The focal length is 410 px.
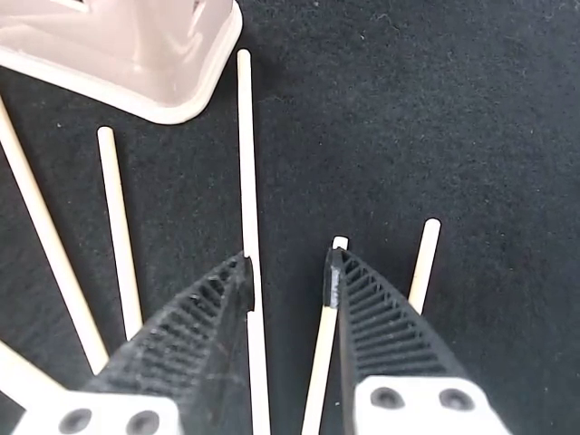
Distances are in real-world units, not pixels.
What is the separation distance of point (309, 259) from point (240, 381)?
51 millimetres

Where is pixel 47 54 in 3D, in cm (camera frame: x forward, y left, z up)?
(16.0, 9.2, 6.1)

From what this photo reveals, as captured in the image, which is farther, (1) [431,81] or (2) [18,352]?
(1) [431,81]

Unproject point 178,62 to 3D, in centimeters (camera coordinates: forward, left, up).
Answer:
(14.8, 3.8, 5.4)

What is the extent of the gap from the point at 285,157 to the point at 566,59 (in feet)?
0.487

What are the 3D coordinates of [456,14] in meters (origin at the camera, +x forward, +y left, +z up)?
(0.201, -0.084, 0.097)

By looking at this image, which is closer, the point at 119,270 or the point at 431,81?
the point at 119,270

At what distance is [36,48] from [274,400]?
0.522 ft

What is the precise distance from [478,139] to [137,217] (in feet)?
0.491

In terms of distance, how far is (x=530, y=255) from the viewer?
6.74 inches

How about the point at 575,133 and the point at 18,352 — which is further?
the point at 575,133

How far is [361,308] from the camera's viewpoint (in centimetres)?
11.3

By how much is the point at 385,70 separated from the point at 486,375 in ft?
0.443

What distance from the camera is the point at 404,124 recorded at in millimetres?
183

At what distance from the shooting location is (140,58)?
137 mm

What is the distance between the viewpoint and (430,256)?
0.167 meters

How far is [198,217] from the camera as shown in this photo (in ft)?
0.535

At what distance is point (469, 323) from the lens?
16.1 centimetres

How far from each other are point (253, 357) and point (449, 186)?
10.8 centimetres

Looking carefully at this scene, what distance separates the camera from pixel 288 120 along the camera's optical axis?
7.05 inches

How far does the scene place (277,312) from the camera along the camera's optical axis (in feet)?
0.510
